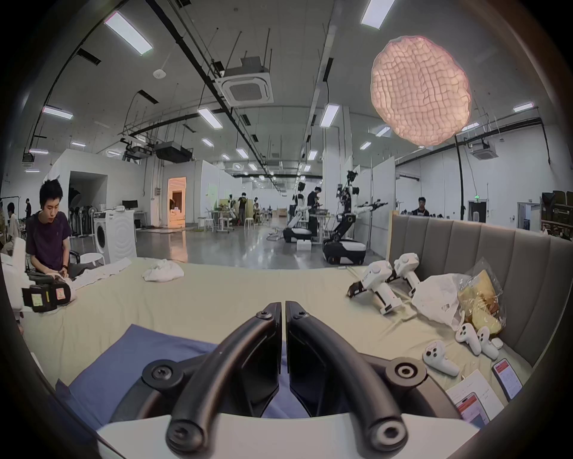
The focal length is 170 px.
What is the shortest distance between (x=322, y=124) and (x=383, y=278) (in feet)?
16.14

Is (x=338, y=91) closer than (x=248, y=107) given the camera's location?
Yes

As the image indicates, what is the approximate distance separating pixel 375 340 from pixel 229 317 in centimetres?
47.3

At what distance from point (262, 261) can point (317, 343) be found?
2.74 metres

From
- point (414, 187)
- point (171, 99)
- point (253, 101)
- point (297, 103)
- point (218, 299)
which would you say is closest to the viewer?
point (218, 299)

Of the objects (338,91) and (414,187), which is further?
(414,187)

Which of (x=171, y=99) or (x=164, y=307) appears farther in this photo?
(x=171, y=99)

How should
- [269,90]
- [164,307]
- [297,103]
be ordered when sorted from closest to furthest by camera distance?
[164,307] → [269,90] → [297,103]

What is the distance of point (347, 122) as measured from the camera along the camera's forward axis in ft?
17.60

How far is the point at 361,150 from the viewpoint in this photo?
6.75 m

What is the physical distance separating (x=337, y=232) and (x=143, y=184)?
782.3 centimetres

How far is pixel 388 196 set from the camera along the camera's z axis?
2477mm

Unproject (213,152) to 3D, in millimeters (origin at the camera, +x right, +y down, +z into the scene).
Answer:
(-3397, -3582, 6873)

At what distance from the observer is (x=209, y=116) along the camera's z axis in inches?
142.09

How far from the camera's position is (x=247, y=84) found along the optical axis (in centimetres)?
234.8

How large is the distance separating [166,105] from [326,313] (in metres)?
7.17

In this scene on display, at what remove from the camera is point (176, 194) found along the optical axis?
6.59 m

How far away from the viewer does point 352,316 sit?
1.712ft

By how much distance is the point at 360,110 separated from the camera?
5.08 m

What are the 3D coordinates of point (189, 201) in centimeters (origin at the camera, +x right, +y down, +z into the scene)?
(-417.3, -121.3, 641.1)

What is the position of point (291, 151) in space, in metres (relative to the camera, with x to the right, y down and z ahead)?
(0.227, -3.740, 7.499)

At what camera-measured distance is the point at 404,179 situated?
7127mm

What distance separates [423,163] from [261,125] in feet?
25.21
